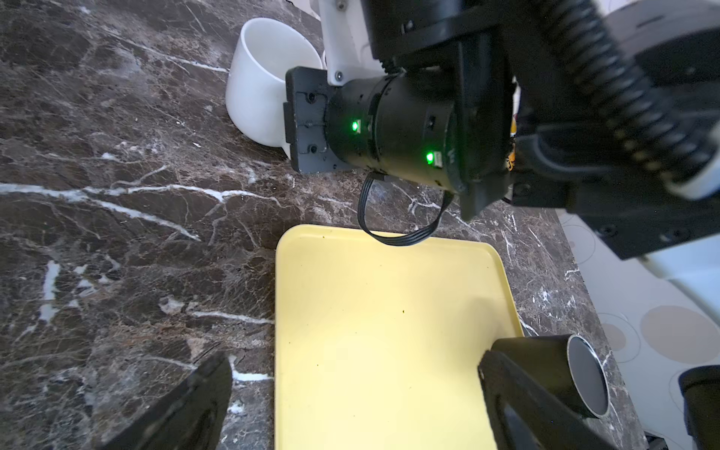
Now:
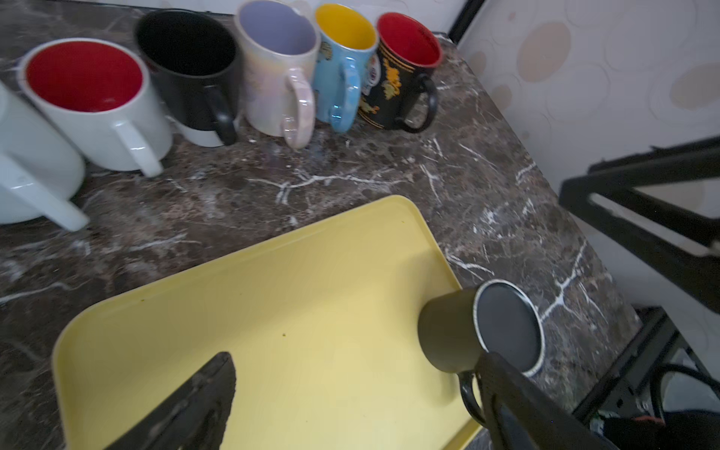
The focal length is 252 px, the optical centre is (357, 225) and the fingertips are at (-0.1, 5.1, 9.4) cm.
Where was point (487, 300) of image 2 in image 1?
[574, 347]
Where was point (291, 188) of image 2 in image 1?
[418, 204]
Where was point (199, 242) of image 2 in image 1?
[358, 213]
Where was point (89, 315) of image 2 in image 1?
[297, 231]
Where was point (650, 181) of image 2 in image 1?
out of view
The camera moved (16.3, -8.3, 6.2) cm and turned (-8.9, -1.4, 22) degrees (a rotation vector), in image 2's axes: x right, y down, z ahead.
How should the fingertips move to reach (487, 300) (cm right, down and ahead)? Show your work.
In image 1: (574, 347)
Lens distortion: small
Corrected for the turn = (574, 347) rotated by (8.9, 1.4, -22) degrees = (599, 217)
Shift in x = 599 - 487 = 112 px
Pixels from centre = 599 - 357 = 242 px
Depth = (focal length * move right - pixels from centre * move ahead) / shift = (252 * 16.3 - 242 * 6.2) / 112 = (4107.6 - 1500.4) / 112 = 2607.2 / 112 = 23.3 cm
Right of the camera ≈ 12.0 cm
Down from the camera ≈ 6.5 cm
From the fingertips = (right, down, depth) - fingertips = (12.0, 6.5, 23.3) - (-0.1, 5.1, 9.4) = (12.1, 1.4, 13.9) cm
Would closing now pinch that exact spot? no
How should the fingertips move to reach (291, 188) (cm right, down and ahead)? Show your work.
In image 1: (418, 204)
Lens distortion: small
Corrected for the turn = (418, 204) rotated by (8.9, 1.4, -22) degrees = (406, 141)
Shift in x = 406 - 291 = 115 px
Pixels from centre = 406 - 357 = 49 px
Depth = (focal length * move right - pixels from centre * move ahead) / shift = (252 * 16.3 - 49 * 6.2) / 115 = (4107.6 - 303.8) / 115 = 3803.8 / 115 = 33.1 cm
Right of the camera ≈ -8.6 cm
Down from the camera ≈ -4.6 cm
From the fingertips = (right, down, depth) - fingertips = (-8.6, -4.6, 33.1) - (-0.1, 5.1, 9.4) = (-8.5, -9.7, 23.7) cm
Would closing now pinch that exact spot? no
